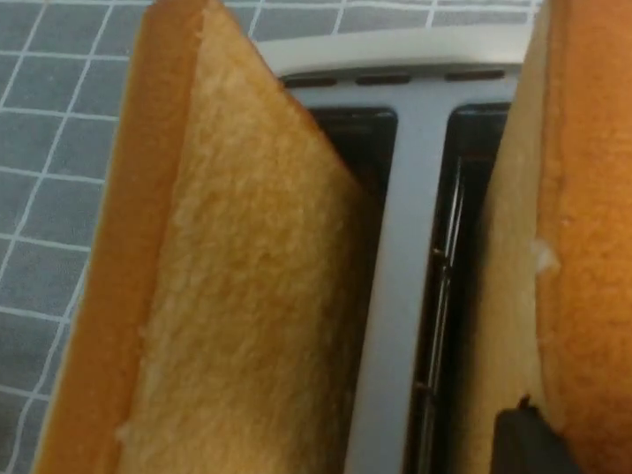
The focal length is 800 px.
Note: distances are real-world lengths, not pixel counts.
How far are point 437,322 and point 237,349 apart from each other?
6.3 cm

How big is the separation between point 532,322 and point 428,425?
0.080 meters

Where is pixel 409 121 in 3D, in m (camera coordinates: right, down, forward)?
(0.023, -0.029, 0.204)

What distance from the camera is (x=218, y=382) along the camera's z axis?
0.134 meters

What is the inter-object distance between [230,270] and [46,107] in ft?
1.226

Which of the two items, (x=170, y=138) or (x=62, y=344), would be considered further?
(x=62, y=344)

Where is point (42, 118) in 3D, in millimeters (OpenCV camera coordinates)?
(-161, -70, 469)

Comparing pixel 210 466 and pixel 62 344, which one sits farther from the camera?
pixel 62 344

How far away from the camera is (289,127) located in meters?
0.162

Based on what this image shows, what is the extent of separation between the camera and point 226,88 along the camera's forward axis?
13.8cm

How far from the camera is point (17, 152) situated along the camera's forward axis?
462 mm

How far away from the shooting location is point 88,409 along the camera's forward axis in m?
0.111

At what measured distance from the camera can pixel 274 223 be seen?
0.507 feet

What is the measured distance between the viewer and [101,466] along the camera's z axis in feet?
0.352

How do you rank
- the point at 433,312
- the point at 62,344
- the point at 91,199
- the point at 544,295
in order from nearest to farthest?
the point at 544,295, the point at 433,312, the point at 62,344, the point at 91,199

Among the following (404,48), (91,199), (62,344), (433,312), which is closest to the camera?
(433,312)

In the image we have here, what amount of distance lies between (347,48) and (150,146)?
10.3cm

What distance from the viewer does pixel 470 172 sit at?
0.204 meters

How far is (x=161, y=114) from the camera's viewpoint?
12.7cm

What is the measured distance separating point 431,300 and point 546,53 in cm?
7.9

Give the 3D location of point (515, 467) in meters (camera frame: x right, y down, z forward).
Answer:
(0.023, 0.026, 0.092)

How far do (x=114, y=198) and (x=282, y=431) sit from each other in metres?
0.062
